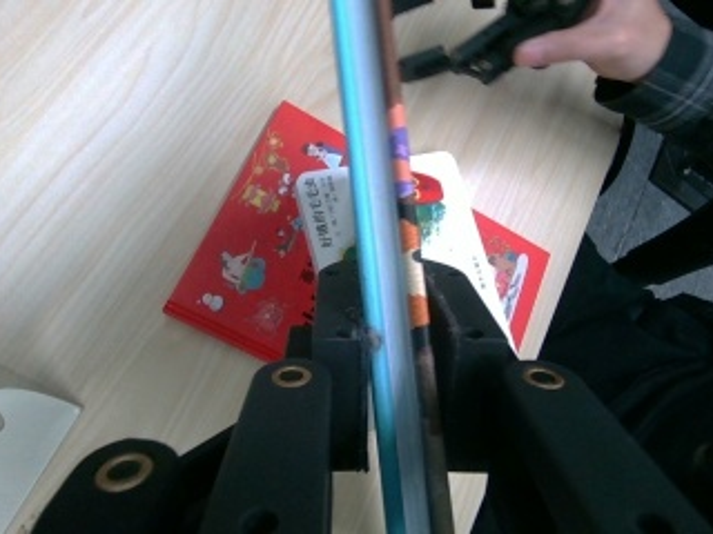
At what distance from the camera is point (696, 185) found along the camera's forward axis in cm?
141.5

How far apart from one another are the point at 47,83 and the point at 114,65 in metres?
0.045

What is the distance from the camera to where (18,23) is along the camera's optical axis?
320 mm

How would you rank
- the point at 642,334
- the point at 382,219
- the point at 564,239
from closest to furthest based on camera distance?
the point at 382,219 → the point at 564,239 → the point at 642,334

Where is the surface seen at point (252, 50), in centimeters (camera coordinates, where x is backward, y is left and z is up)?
(-36.8, 7.9, 16.6)

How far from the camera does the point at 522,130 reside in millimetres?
426

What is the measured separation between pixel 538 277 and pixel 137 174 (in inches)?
12.27

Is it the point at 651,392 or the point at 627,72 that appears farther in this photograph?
the point at 651,392

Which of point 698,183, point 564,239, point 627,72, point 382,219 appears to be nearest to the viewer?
point 382,219

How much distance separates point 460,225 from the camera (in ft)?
1.193

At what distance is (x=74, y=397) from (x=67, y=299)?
61 mm

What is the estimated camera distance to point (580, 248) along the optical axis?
1.640ft

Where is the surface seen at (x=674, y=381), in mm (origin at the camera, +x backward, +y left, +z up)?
(-434, -282, -102)

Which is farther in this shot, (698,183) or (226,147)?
(698,183)

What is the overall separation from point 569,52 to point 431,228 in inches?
5.65

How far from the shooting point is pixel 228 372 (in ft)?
1.044

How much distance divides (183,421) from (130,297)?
8.7cm

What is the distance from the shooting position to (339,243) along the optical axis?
12.98 inches

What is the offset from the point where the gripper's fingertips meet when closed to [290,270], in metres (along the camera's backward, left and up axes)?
(-0.219, 0.052, 0.005)

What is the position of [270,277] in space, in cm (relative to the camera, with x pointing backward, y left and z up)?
(-32.8, 5.8, -0.7)

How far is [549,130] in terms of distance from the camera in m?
0.435

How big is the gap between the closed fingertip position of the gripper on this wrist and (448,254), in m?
0.249

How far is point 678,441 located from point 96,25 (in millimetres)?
556

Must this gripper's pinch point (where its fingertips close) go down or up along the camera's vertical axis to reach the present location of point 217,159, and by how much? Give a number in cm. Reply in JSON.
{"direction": "up", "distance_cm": 8.5}

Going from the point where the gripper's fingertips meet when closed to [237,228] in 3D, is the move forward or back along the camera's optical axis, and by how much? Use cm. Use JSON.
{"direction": "forward", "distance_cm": 21.4}

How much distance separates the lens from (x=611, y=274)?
0.498 metres

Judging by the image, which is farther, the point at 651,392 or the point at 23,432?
the point at 651,392
